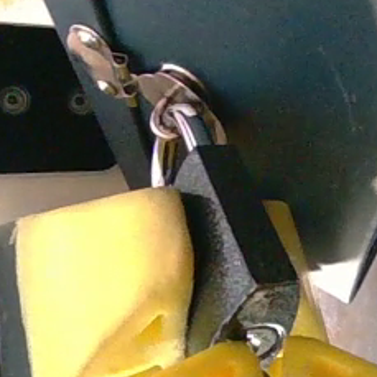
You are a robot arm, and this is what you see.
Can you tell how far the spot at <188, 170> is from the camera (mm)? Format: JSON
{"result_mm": 104}
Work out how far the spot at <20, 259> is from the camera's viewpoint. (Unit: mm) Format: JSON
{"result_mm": 114}
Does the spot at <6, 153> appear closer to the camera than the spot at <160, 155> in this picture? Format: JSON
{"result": false}
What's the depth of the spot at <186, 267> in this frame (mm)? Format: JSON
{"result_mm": 99}
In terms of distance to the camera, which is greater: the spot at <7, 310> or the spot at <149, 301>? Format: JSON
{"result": "spot at <7, 310>"}
